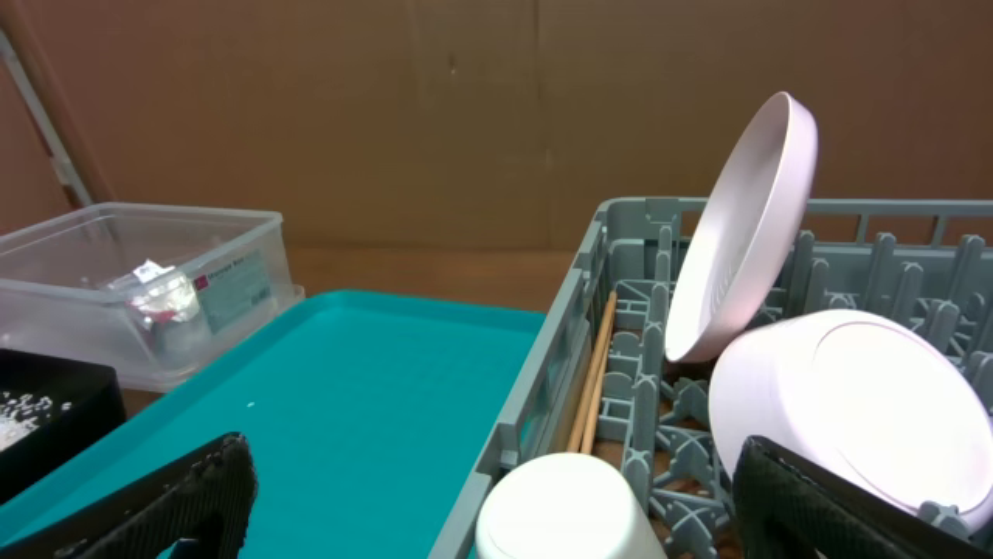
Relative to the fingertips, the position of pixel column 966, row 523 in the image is lower.
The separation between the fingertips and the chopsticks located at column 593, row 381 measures 27.8 cm.
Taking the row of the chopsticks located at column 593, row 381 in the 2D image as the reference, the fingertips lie below it.
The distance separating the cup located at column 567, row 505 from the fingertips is 9.0 cm.
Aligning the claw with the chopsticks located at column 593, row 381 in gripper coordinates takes 7.1 cm right and 14.6 cm down.
